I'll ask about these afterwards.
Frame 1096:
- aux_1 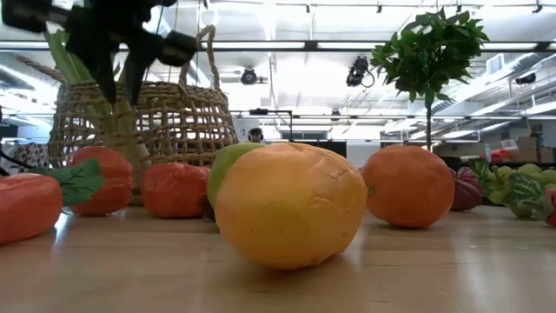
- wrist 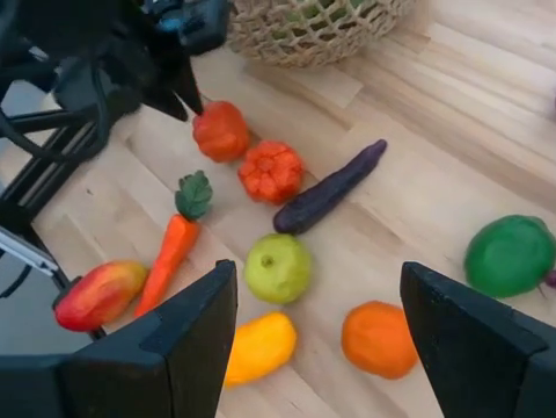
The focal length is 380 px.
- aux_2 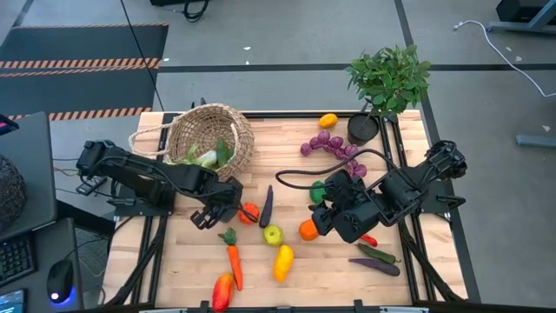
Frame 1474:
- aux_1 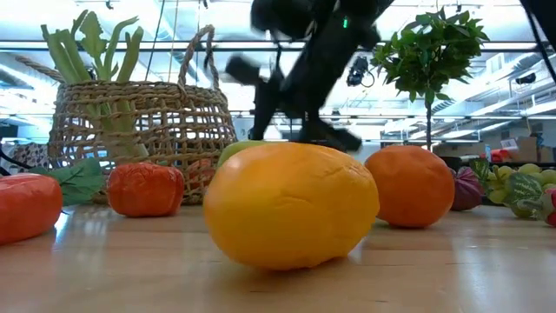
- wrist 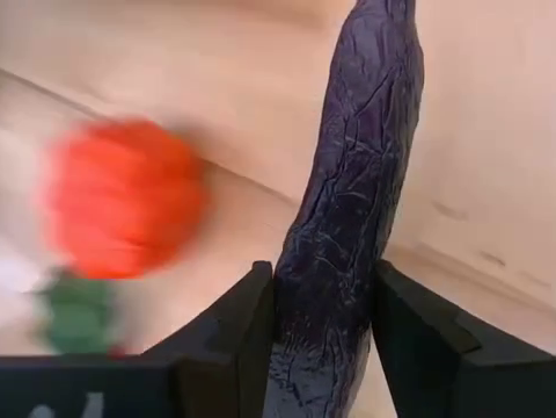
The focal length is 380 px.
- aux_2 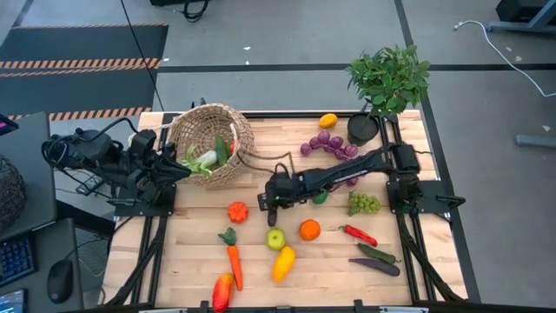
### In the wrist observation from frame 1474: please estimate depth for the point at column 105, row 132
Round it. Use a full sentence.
The depth of the point at column 105, row 132 is 0.17 meters.

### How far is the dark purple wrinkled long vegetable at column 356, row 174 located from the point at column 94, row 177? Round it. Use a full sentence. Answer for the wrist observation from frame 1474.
The distance separating the dark purple wrinkled long vegetable at column 356, row 174 and the point at column 94, row 177 is roughly 0.12 meters.

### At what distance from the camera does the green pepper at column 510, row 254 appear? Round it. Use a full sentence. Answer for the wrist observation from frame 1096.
The green pepper at column 510, row 254 sits 0.32 meters from the camera.

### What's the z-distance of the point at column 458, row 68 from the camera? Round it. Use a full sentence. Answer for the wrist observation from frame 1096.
The z-distance from the camera to the point at column 458, row 68 is 0.45 meters.

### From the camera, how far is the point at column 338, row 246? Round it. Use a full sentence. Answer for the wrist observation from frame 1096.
The z-distance from the camera to the point at column 338, row 246 is 0.43 meters.

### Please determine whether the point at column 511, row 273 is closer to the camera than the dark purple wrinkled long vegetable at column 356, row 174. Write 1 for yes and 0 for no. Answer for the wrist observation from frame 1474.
0

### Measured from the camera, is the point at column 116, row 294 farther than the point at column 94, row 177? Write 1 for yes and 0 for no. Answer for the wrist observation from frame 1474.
1

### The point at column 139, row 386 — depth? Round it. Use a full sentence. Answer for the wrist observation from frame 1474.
Measured from the camera, the point at column 139, row 386 is 0.04 meters away.

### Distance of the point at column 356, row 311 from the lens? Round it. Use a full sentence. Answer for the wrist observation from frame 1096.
Measured from the camera, the point at column 356, row 311 is 0.35 meters away.

